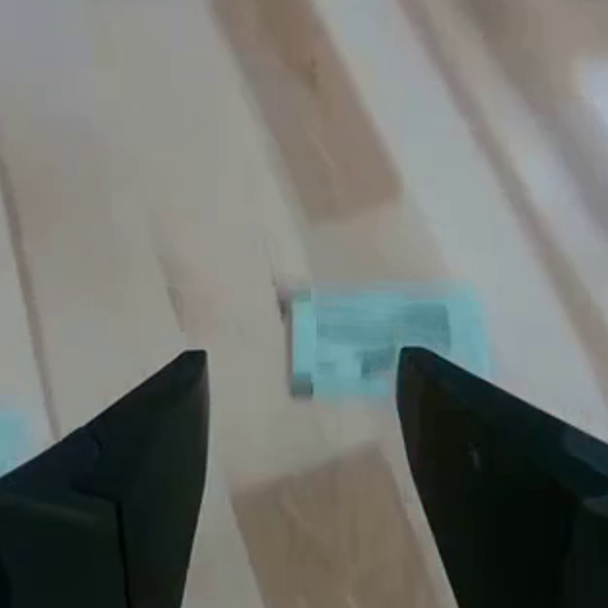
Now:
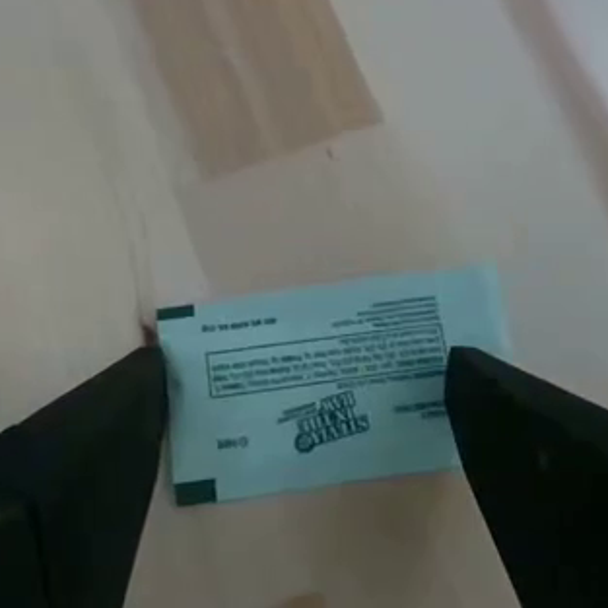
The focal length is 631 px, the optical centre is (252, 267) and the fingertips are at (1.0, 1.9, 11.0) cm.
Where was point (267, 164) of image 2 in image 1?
[344, 219]
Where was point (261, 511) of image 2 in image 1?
[339, 406]
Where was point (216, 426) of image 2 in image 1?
[318, 354]
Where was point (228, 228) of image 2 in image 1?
[325, 253]
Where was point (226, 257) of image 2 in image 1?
[325, 269]
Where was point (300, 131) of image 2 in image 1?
[362, 202]
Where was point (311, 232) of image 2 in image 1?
[370, 259]
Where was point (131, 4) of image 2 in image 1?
[267, 129]
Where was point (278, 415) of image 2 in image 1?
[353, 354]
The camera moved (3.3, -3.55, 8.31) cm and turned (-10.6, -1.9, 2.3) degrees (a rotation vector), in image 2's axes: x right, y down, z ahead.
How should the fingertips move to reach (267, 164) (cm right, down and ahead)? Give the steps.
In image 1: (344, 219)
Lens distortion: small
With the camera's turn undone = (344, 219) rotated by (10.6, 1.9, -2.3) degrees = (364, 94)
Shift in x = 364 − 267 = 97 px
Pixels from centre = 364 − 252 = 112 px
Depth = (focal length × move right − pixels from centre × move ahead) / shift = (631 × 3.3 − 112 × 8.31) / 97 = (2082.3 − 930.72) / 97 = 1151.58 / 97 = 11.9 cm
Right of the camera = (x − centre x) × depth / focal length = (267 − 252) × 11.9 / 631 = 0.3 cm
Down from the camera = (y − centre y) × depth / focal length = (164 − 267) × 11.9 / 631 = -1.9 cm
Offset = (right, down, depth) − fingertips = (0.3, -1.9, 11.9) − (1.0, 1.9, 11.0) = (-0.7, -3.8, 0.9) cm
If I closed now, would that point be between the fingertips? no
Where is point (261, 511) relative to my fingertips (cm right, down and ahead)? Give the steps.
In image 1: (339, 406)
Lens distortion: small
With the camera's turn undone = (339, 406) rotated by (10.6, 1.9, -2.3) degrees = (361, 284)
Shift in y = 284 − 511 = -227 px
Pixels from centre = 284 − 267 = 17 px
Depth = (focal length × move down − pixels from centre × move ahead) / shift = (631 × (-3.55) − 17 × 8.31) / (-227) = (-2240.05 − 141.27) / (-227) = -2381.32 / (-227) = 10.5 cm
Right of the camera = (x − centre x) × depth / focal length = (261 − 252) × 10.5 / 631 = 0.1 cm
Down from the camera = (y − centre y) × depth / focal length = (511 − 267) × 10.5 / 631 = 4.1 cm
Offset = (right, down, depth) − fingertips = (0.1, 4.1, 10.5) − (1.0, 1.9, 11.0) = (-0.9, 2.2, -0.5) cm
If I closed now, would that point be between the fingertips? no
